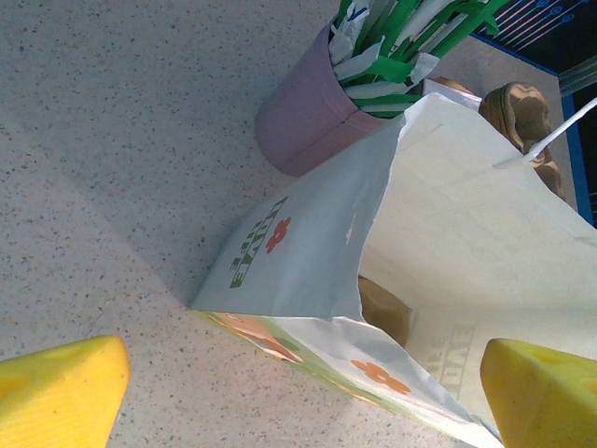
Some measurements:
the bag @ (308, 271) depth (from camera): 16.1 cm
range to point (232, 299): 23.0 cm
point (404, 181) distance from viewpoint: 22.7 cm
point (520, 414) or point (268, 359) in front: point (520, 414)
